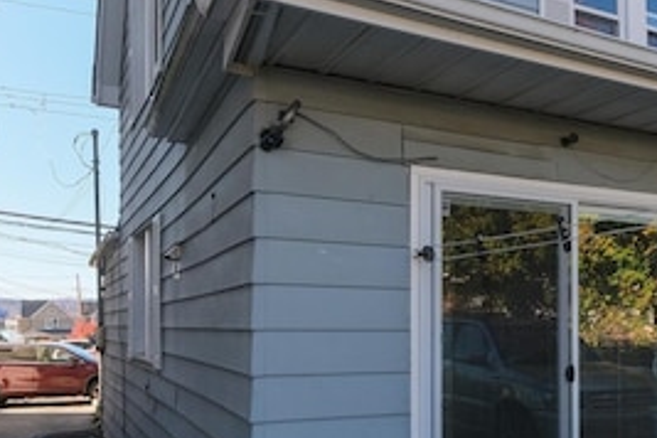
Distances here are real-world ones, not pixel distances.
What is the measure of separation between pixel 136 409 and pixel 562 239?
16.9 ft

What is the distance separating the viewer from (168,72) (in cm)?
421

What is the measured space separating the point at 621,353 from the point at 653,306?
0.41 metres

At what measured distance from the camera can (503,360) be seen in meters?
3.73

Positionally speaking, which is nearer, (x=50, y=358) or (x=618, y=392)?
(x=618, y=392)

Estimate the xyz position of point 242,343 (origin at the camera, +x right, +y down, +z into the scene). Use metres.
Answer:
(-0.37, 0.59, 3.47)

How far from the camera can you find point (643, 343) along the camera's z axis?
407 cm

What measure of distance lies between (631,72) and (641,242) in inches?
49.6

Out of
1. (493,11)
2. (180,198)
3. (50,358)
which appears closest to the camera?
(493,11)

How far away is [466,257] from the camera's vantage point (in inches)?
147

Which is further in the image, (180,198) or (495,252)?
(180,198)

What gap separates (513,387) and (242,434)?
1.42 m

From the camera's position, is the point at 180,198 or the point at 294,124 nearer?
the point at 294,124

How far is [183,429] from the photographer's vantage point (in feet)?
16.5

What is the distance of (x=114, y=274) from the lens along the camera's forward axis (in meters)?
10.5

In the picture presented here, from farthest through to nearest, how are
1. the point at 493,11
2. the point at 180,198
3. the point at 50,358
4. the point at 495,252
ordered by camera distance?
the point at 50,358 > the point at 180,198 > the point at 495,252 > the point at 493,11

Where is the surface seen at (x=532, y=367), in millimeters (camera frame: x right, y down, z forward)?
(1123, 820, 3787)

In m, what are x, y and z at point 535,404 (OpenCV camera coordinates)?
(1.14, 1.03, 3.77)

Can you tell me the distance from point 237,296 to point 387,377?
811 millimetres

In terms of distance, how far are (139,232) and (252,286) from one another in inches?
176

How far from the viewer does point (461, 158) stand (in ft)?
12.2

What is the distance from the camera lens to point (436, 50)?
3.21m

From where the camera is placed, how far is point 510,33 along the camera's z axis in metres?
3.11
